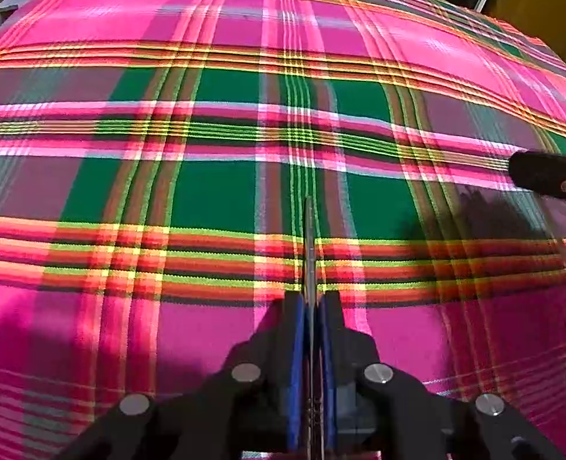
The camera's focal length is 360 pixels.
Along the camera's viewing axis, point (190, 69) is 19 centimetres out.
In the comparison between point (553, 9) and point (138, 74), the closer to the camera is point (138, 74).
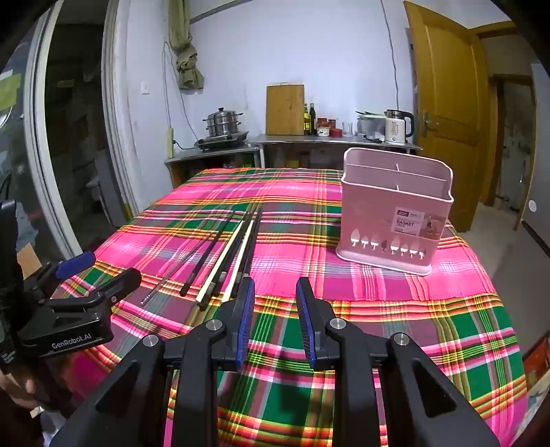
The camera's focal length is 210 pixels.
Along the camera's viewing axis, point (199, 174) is 76 centimetres out.
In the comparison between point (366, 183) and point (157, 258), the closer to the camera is point (366, 183).
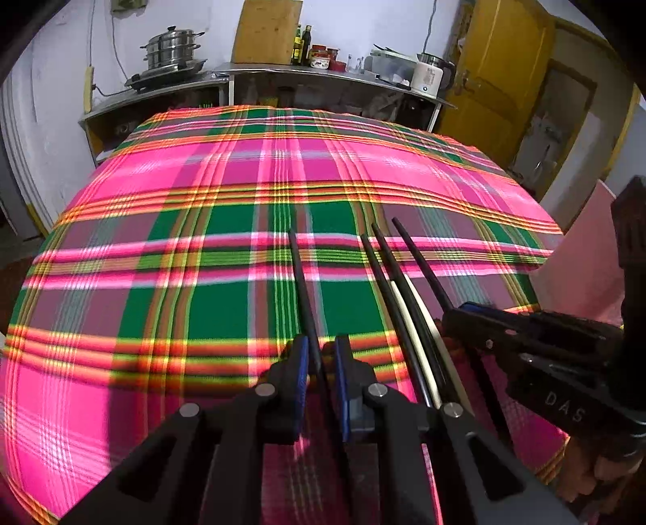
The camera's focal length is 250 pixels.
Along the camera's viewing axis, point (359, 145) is 28 centimetres out.
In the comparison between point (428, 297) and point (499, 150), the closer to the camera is point (428, 297).
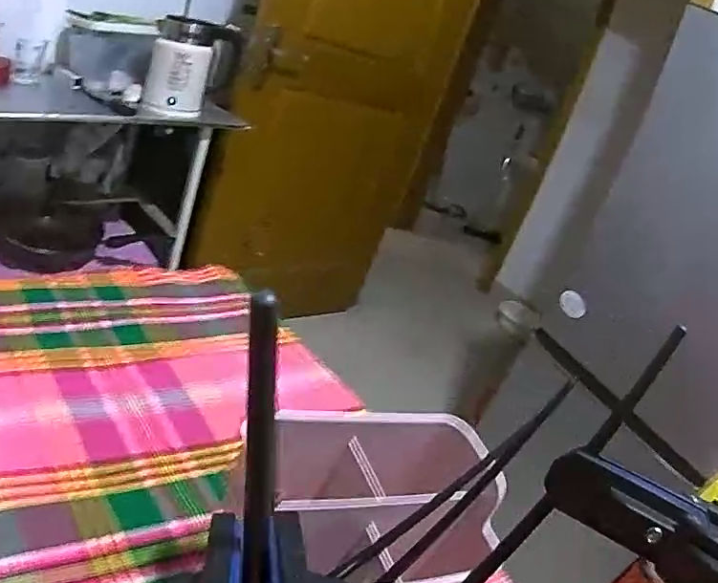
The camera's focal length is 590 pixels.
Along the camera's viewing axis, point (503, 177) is 409 centimetres out.
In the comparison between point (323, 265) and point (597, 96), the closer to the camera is point (323, 265).
